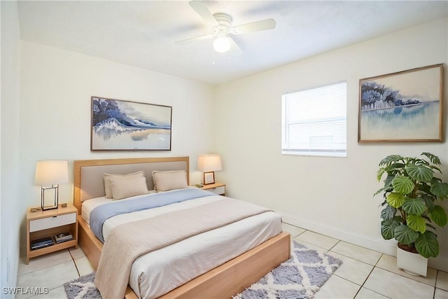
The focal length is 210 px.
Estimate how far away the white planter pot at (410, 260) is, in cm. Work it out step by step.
Opposite edges: (396, 258), (427, 268)
Actual size ≈ 32.5 cm
Size in the image = sqrt((427 - 396)^2 + (268 - 258)^2) = 33 px
Depth = focal length * actual size / size in the image = 210 * 32.5 / 33 = 206.8 cm
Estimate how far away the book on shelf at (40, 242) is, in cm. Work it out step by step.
Opposite edges: (30, 246), (53, 240)
Actual size ≈ 28.1 cm
Size in the image = sqrt((53 - 30)^2 + (246 - 240)^2) = 24 px
Depth = focal length * actual size / size in the image = 210 * 28.1 / 24 = 245.9 cm
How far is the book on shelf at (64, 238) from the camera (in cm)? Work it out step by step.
Opposite edges: (54, 239), (72, 235)
Actual size ≈ 22.1 cm
Size in the image = sqrt((72 - 54)^2 + (239 - 235)^2) = 18 px
Depth = focal length * actual size / size in the image = 210 * 22.1 / 18 = 257.8 cm
